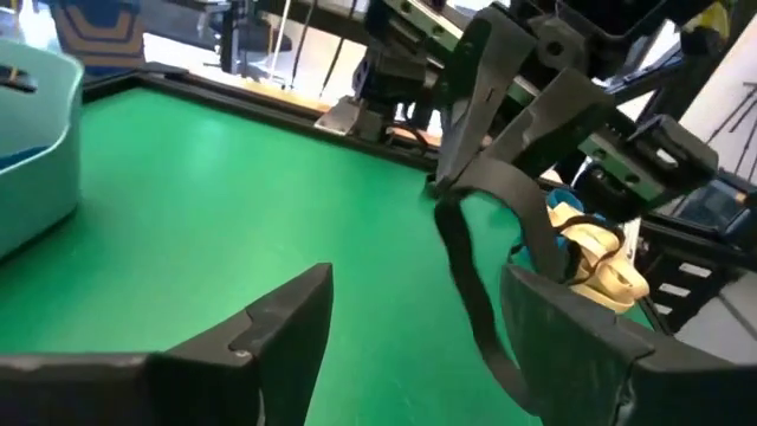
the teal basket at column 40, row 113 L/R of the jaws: Left.
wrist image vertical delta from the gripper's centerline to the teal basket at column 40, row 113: 2.9 centimeters up.
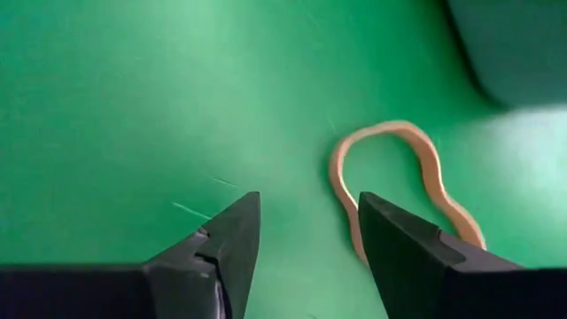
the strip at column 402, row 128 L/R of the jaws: Right.
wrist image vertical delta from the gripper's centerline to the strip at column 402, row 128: 0.7 centimeters up.
